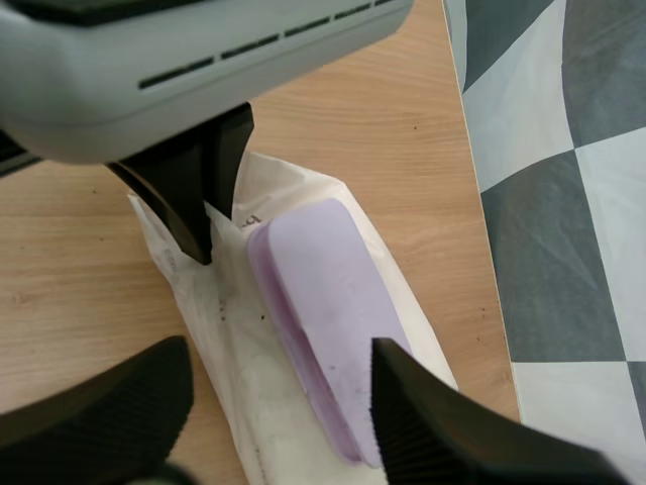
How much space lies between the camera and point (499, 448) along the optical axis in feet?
0.201

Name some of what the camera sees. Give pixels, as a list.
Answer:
- lid [323,293]
- pack [227,395]

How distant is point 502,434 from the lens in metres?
0.065

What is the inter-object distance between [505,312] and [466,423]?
0.943ft

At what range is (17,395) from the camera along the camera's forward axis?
0.186 m

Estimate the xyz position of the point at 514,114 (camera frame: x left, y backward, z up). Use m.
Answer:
(-0.162, -0.334, 0.113)

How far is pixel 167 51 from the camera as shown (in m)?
0.061

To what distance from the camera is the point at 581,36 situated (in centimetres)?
29.0

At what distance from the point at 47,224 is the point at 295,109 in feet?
0.561

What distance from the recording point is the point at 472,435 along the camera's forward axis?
0.215 feet

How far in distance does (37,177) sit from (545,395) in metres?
0.374

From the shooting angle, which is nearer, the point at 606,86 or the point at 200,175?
the point at 200,175

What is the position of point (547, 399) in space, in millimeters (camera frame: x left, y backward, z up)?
(-174, -303, -120)

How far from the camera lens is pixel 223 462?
21.8cm

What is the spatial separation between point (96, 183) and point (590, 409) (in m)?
0.363

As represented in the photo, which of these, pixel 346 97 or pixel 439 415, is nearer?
pixel 439 415

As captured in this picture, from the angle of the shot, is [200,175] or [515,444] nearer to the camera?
[515,444]

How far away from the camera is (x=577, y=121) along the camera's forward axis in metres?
0.288
